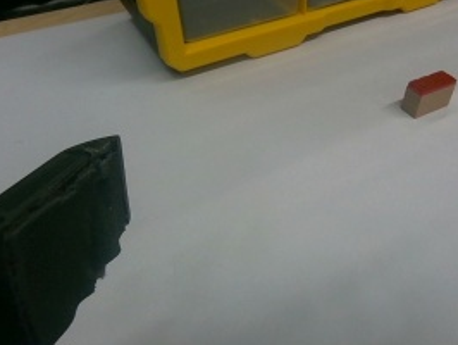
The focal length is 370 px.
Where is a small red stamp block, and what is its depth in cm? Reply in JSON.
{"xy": [429, 90], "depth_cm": 26.3}
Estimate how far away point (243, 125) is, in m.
0.268
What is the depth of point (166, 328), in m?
0.165
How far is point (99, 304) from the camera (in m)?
0.173
